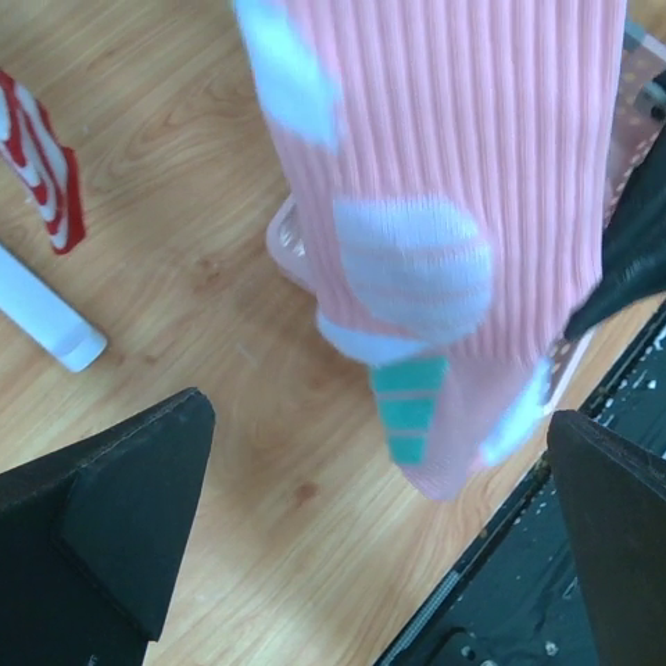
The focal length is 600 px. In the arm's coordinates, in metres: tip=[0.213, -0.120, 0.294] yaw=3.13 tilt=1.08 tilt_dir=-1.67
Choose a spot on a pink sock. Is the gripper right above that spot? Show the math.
Pink sock: at (437, 100)
Where the gripper would land: (309, 441)
Gap right in the picture ≈ 0.008 m
Gap up in the picture ≈ 0.068 m
Picture right, in the arm's axes = (cos(yaw), sin(yaw)) = (cos(3.13), sin(3.13)) = (-1.000, 0.012)
Picture up, in the arm's axes = (-sin(yaw), cos(yaw)) = (-0.012, -1.000)
Move = gap right × picture right + gap up × picture up = 0.008 × (-1.000, 0.012) + 0.068 × (-0.012, -1.000) = (-0.009, -0.068) m
New position = tip + move = (0.213, -0.120) + (-0.009, -0.068) = (0.204, -0.188) m
Length of the move = √((-0.009)² + (-0.068)²) = 0.069 m
Lined up (within 0.02 m)? 0.069 ≥ 0.02, so no
